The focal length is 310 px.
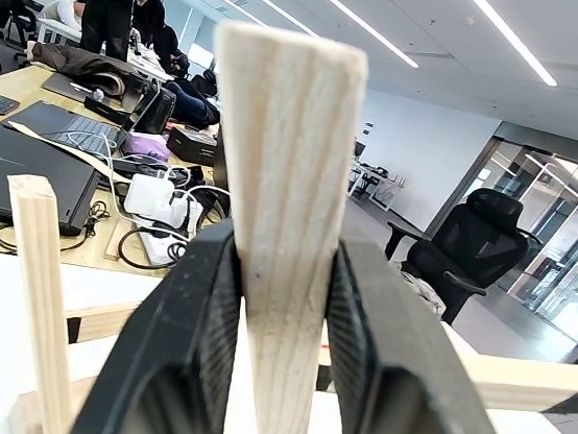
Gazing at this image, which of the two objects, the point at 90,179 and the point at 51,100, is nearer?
the point at 90,179

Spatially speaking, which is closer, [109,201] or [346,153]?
[346,153]

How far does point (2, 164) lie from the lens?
0.567 meters

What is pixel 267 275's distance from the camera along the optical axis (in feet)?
0.256

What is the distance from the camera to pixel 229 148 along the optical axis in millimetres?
66

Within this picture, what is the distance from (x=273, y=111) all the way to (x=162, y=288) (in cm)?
4.2

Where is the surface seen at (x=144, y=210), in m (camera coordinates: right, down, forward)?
(-0.289, -0.014, 0.628)

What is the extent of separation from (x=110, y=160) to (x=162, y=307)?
84.6cm

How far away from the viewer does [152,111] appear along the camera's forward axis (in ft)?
3.536

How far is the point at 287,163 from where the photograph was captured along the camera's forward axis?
0.214 feet

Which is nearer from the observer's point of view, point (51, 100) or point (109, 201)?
point (109, 201)

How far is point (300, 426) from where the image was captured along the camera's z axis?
0.363 feet

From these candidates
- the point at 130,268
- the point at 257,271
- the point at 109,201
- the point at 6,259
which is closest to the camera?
the point at 257,271

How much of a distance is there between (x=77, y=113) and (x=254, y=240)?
129.3 centimetres

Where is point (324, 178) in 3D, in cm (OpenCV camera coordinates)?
(0.8, -0.8, 6.7)

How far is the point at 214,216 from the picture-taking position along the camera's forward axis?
0.860 metres

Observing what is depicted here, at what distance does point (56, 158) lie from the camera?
0.689 meters

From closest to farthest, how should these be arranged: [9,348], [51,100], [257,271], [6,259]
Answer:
[257,271] < [9,348] < [6,259] < [51,100]

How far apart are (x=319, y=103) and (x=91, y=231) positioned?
62.0 centimetres

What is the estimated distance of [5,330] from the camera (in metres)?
0.333

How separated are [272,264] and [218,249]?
0.044 feet

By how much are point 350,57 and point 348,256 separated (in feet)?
0.135

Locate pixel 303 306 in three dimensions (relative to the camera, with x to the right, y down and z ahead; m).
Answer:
(0.004, 0.023, 0.082)
